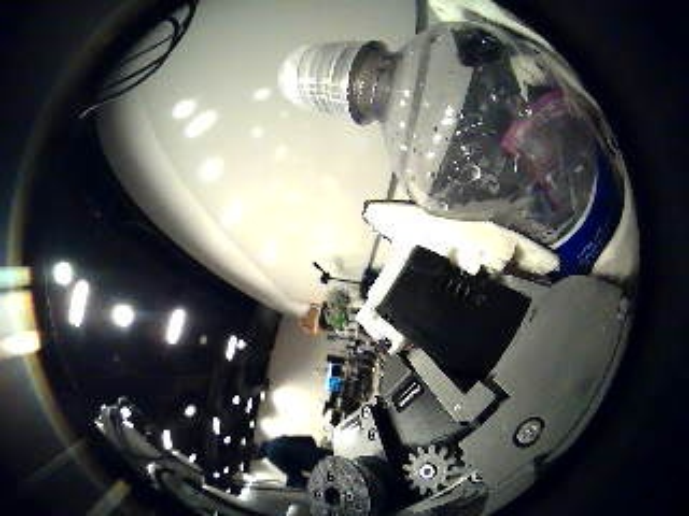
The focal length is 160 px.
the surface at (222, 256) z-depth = 192 cm
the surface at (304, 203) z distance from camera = 79 cm
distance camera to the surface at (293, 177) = 66 cm
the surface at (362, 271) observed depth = 133 cm
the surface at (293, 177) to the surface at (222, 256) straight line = 191 cm
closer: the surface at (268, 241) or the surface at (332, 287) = The surface at (268, 241)
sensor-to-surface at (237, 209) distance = 94 cm
